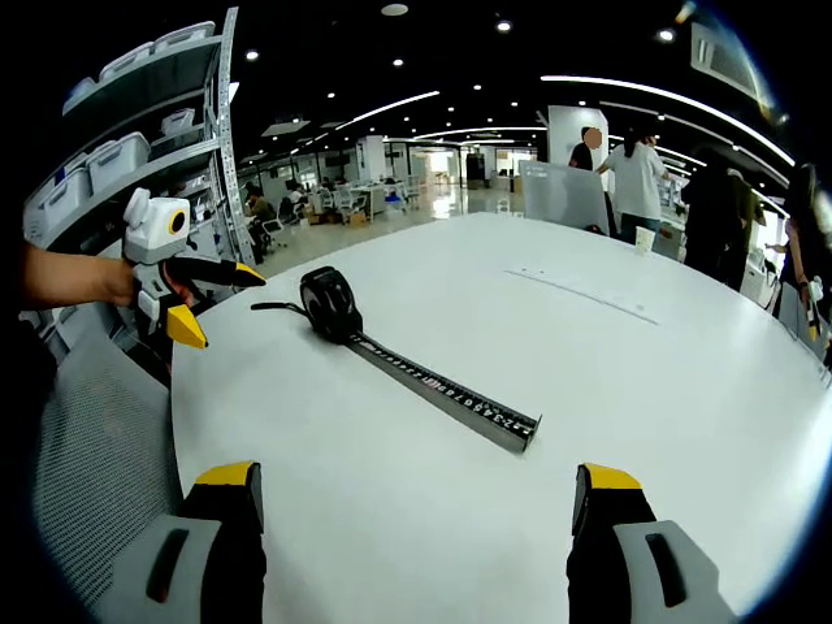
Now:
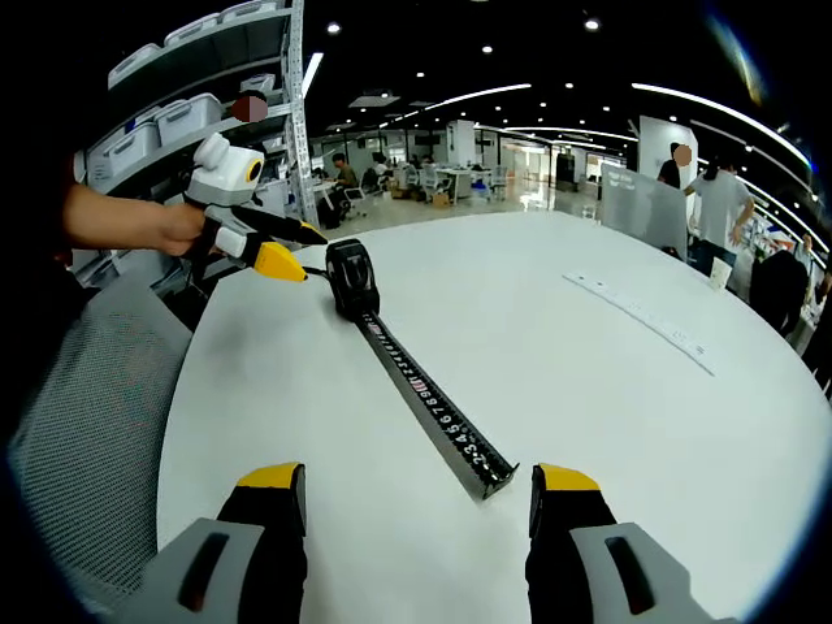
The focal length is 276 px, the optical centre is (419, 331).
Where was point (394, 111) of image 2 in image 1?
[305, 135]
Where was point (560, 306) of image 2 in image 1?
[515, 296]
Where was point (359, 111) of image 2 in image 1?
[271, 139]
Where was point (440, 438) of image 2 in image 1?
[468, 418]
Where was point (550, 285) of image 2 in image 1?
[500, 280]
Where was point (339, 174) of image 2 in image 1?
[254, 208]
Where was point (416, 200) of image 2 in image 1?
[333, 223]
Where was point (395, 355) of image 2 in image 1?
[399, 364]
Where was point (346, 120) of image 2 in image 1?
[258, 150]
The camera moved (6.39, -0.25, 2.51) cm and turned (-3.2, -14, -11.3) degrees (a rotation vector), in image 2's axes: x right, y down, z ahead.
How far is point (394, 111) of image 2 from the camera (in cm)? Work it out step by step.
Same point in image 1: (305, 135)
Lens distortion: too large to triangulate
Depth by eye ~ 458.3 cm
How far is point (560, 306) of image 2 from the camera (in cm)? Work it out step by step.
Same point in image 1: (515, 296)
Lens distortion: too large to triangulate
Depth by eye ~ 32.4 cm
